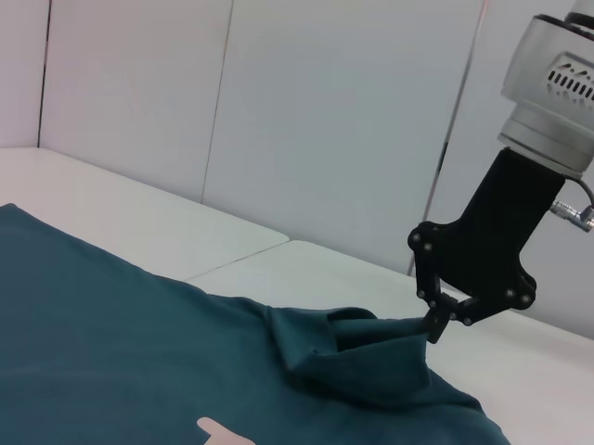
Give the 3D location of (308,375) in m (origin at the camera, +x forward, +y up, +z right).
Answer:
(0.482, -0.127, 0.015)

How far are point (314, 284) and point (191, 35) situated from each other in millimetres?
494

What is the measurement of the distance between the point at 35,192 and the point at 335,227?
45.8 cm

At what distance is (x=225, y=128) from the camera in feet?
3.135

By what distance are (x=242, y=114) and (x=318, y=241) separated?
246 millimetres

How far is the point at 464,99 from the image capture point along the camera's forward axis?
79.2 centimetres

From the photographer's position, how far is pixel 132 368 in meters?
0.456

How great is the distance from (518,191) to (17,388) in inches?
14.72

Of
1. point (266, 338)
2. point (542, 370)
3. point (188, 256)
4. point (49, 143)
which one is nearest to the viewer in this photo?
point (266, 338)

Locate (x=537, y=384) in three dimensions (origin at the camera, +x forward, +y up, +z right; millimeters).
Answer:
(588, -163, 254)

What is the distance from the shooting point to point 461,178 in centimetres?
81.1

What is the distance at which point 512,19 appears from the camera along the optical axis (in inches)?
29.56

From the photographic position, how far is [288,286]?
705mm

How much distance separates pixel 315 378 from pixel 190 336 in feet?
0.408

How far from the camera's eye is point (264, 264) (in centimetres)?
76.0

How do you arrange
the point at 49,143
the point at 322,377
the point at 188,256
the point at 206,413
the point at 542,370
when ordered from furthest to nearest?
the point at 49,143
the point at 188,256
the point at 542,370
the point at 322,377
the point at 206,413

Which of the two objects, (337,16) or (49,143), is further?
(49,143)

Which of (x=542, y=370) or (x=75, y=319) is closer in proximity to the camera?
(x=75, y=319)

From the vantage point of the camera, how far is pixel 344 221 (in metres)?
0.894

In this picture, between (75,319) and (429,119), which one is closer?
(75,319)

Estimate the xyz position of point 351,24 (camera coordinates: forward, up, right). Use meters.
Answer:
(0.841, 0.299, 0.089)

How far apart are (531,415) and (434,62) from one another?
49.1 centimetres

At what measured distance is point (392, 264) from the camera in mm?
871
